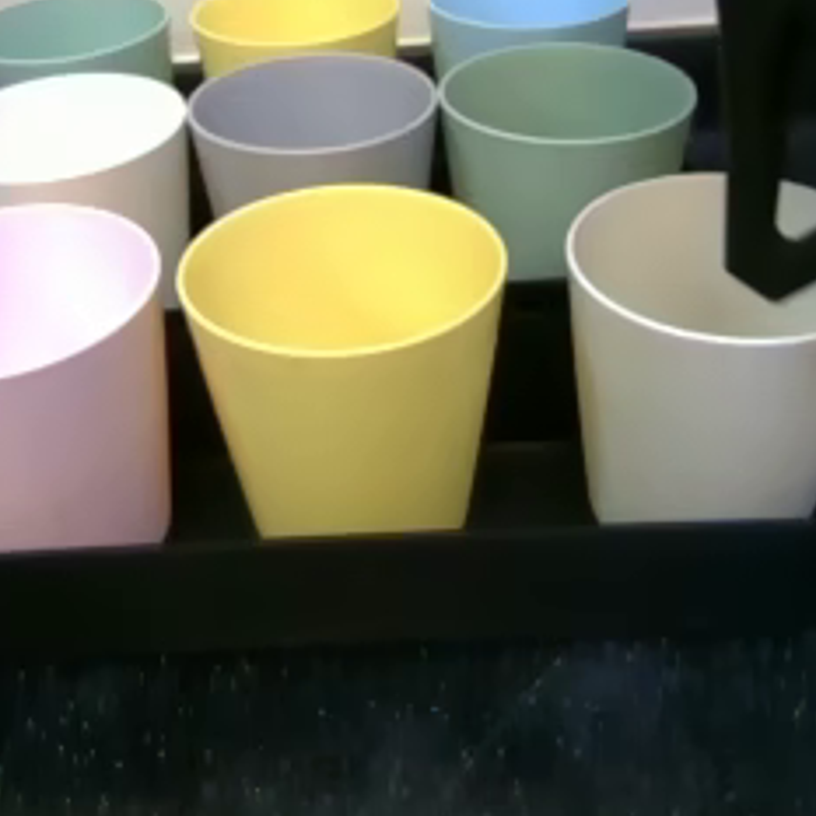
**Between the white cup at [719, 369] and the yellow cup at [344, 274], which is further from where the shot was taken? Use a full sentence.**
Given the yellow cup at [344, 274] and the white cup at [719, 369], the farther one from the lens is the yellow cup.

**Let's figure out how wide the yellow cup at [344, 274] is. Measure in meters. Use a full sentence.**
The real-world width of the yellow cup at [344, 274] is close to 0.064 m.

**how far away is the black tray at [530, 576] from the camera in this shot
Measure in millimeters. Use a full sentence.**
The black tray at [530, 576] appears at a camera distance of 260 mm.

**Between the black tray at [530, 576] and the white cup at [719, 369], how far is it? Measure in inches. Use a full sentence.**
The white cup at [719, 369] and the black tray at [530, 576] sit about 2.6 in from each other.

